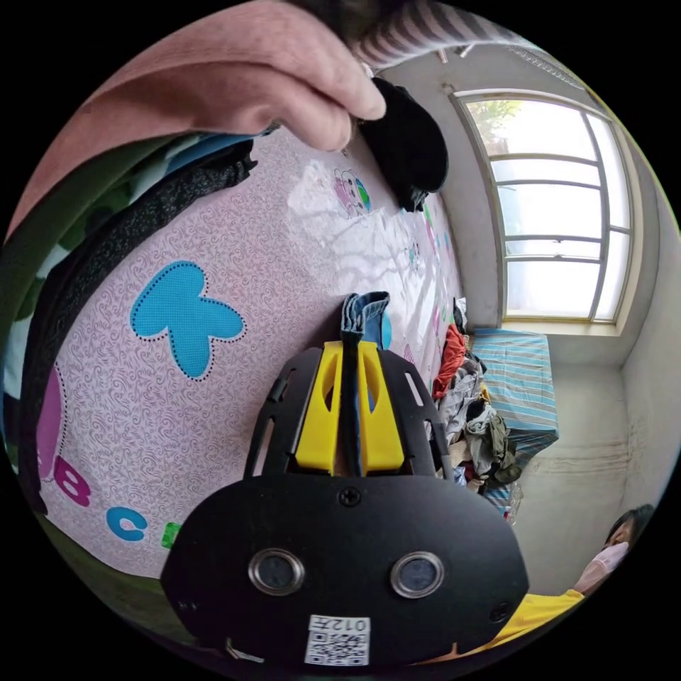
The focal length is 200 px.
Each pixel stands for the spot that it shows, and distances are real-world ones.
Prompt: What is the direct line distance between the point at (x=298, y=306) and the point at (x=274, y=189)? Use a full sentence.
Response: Measured point to point, the point at (x=298, y=306) and the point at (x=274, y=189) are 6.9 inches apart.

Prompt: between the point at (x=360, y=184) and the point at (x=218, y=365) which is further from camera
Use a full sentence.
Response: Of the point at (x=360, y=184) and the point at (x=218, y=365), the more distant from the viewpoint is the point at (x=360, y=184).

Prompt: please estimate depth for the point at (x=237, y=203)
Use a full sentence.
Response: The point at (x=237, y=203) lies at roughly 7.2 inches from the camera.

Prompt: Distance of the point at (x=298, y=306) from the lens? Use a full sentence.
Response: From the viewpoint of this photo, the point at (x=298, y=306) is 10.4 inches away.

